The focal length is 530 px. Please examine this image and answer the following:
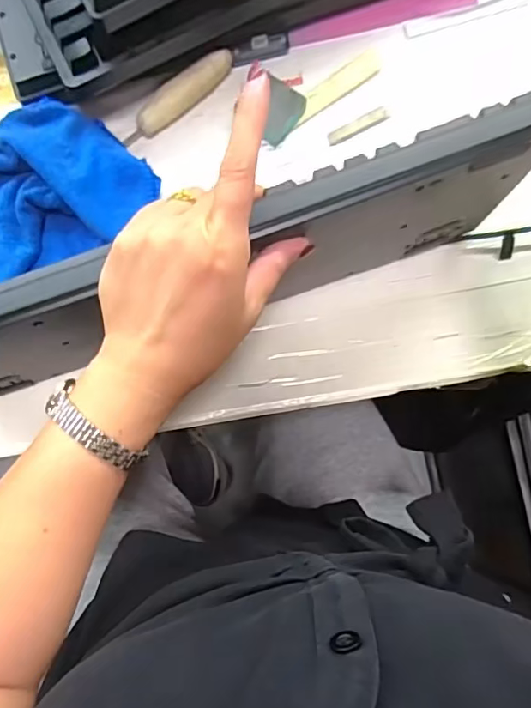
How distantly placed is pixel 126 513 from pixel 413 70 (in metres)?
0.455

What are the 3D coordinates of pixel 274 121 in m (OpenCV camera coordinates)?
(0.004, -0.187, 0.473)

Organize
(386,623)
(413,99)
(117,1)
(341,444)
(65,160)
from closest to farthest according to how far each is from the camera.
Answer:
(386,623) → (117,1) → (65,160) → (413,99) → (341,444)

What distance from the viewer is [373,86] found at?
0.498 metres

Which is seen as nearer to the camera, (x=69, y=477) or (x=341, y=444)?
(x=69, y=477)

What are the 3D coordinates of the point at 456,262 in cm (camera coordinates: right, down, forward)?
(15.2, -7.0, 46.8)

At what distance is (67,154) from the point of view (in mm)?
432

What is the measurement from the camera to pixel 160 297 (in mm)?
282

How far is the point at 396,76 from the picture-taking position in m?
0.498

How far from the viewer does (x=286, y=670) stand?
192 mm

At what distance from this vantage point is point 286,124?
47.5cm

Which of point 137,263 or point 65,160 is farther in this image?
point 65,160

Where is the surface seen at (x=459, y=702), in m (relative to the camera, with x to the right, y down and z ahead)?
(0.068, 0.122, 0.179)

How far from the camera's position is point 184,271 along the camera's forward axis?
275 millimetres

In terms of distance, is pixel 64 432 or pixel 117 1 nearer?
pixel 64 432

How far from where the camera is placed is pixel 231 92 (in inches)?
19.43

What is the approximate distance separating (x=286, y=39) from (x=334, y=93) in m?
0.061

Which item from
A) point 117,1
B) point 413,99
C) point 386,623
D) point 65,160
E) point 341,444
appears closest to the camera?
point 386,623

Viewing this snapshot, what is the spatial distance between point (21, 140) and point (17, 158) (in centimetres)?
1.3

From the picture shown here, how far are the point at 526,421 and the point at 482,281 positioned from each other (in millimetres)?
370

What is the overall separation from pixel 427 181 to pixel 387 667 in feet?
0.869

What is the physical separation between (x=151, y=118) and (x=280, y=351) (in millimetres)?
223

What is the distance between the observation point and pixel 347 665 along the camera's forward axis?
18.8cm
